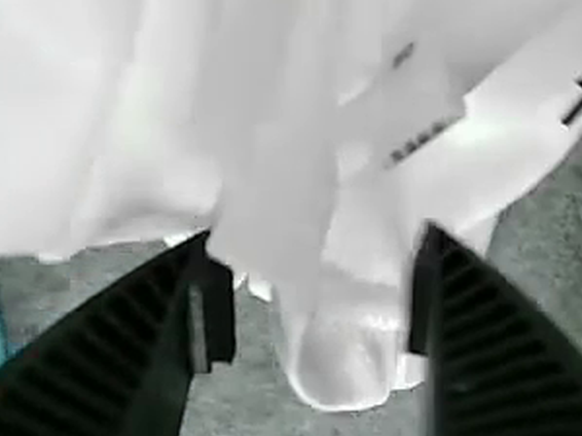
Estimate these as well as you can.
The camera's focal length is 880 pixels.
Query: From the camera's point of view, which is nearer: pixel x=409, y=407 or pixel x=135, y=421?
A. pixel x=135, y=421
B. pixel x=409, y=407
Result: A. pixel x=135, y=421
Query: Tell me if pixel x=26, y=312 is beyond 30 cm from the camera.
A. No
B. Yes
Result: A. No
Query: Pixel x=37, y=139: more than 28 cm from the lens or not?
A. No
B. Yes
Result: A. No
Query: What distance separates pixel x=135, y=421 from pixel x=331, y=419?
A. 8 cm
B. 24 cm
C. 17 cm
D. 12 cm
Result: C. 17 cm
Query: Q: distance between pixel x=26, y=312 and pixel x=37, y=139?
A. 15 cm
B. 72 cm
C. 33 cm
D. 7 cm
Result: D. 7 cm
